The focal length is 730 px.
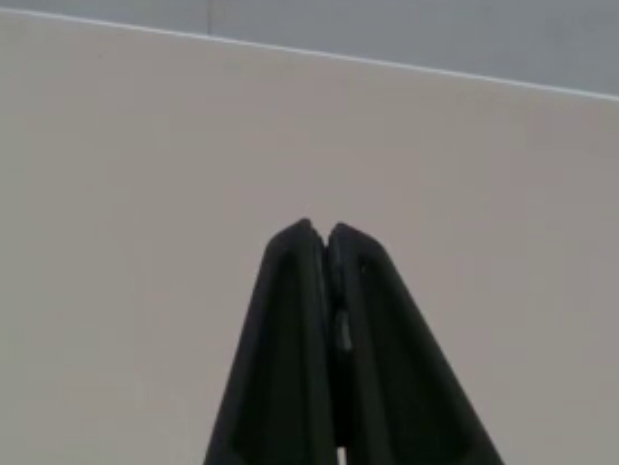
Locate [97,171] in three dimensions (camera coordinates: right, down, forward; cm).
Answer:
(-14.6, -4.2, 49.6)

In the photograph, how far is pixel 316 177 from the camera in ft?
1.674

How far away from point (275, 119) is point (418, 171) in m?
0.118

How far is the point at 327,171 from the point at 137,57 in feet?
0.719

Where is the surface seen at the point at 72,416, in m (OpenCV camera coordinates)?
(-0.116, 0.090, 0.347)

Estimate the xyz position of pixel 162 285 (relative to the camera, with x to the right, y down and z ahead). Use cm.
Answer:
(-8.6, 3.1, 42.0)

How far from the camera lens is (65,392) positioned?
1.170ft

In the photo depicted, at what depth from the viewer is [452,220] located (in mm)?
489

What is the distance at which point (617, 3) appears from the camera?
27.15 inches

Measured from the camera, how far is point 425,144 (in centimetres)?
55.6

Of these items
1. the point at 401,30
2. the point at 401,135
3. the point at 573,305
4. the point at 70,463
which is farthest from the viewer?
the point at 401,30

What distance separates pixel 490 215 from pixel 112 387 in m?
0.274

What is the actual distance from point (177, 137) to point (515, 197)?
244 mm

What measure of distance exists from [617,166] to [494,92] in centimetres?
12.4

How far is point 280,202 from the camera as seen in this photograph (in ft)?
1.597

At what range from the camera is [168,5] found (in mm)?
753

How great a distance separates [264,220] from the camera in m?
0.470

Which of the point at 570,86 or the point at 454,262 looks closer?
the point at 454,262

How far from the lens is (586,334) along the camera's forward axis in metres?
0.423

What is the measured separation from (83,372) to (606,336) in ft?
0.956

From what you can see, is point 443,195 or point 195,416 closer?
point 195,416

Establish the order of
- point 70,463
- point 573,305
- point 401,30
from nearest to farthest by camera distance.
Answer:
point 70,463 < point 573,305 < point 401,30

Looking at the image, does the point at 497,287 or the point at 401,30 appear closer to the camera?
the point at 497,287
